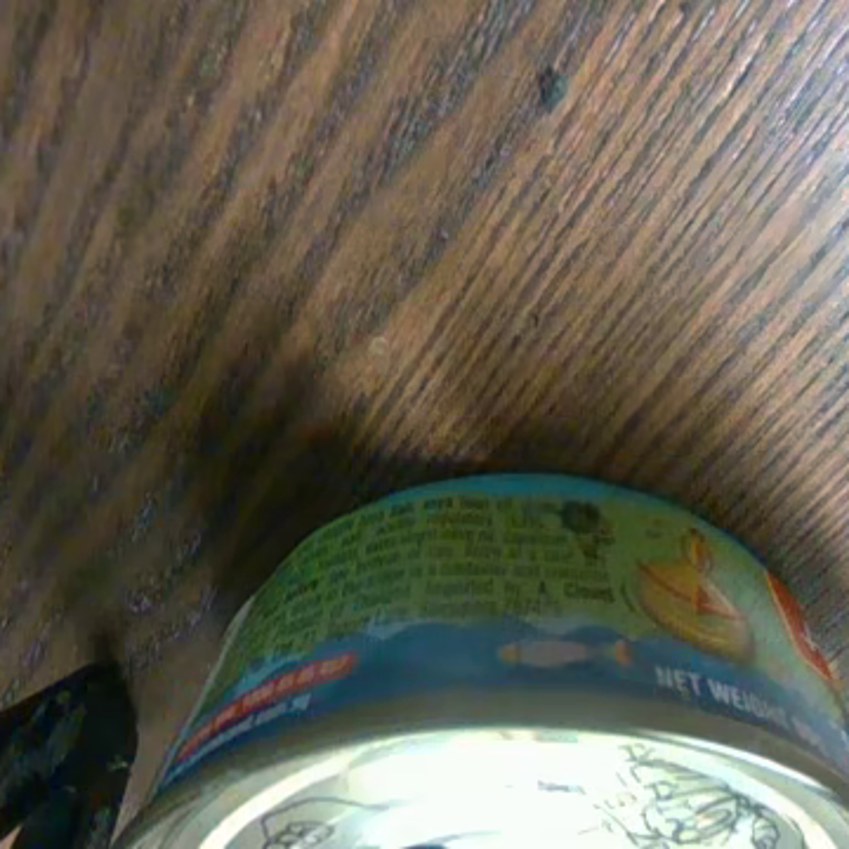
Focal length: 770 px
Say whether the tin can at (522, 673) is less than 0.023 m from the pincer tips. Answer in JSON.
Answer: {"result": false}
